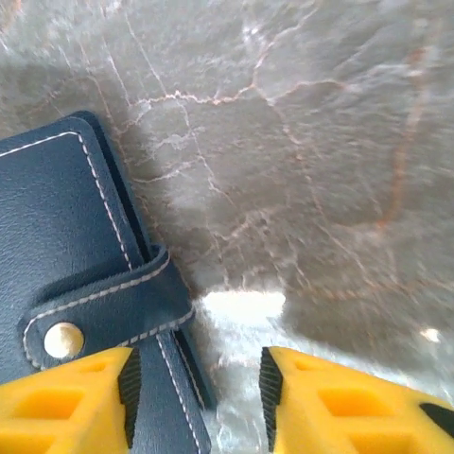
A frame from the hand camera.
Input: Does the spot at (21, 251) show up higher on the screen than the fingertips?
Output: Yes
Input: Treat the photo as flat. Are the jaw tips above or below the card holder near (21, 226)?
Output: Below
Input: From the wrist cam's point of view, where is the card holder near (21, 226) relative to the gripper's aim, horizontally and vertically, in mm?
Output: Left: 46mm and up: 30mm
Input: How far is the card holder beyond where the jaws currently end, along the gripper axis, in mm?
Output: About 17mm
